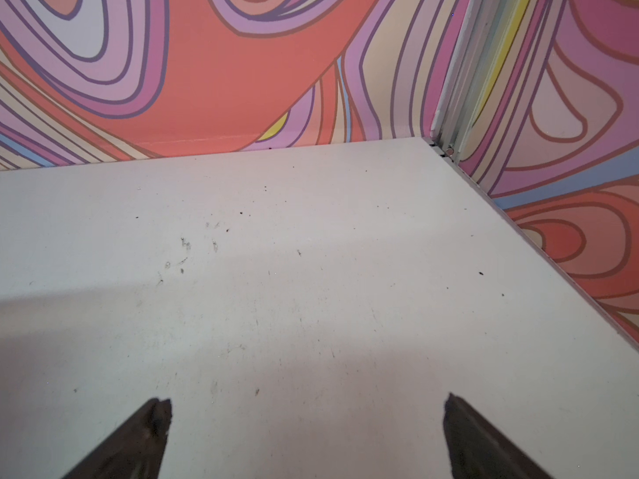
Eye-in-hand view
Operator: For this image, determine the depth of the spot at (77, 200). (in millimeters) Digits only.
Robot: 291
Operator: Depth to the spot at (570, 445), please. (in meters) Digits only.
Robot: 0.164
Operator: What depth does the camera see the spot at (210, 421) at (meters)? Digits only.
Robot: 0.157
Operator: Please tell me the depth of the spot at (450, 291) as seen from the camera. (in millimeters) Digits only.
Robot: 233
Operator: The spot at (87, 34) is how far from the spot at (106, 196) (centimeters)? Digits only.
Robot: 16.6
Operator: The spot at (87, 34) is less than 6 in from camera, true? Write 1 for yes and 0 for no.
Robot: 0
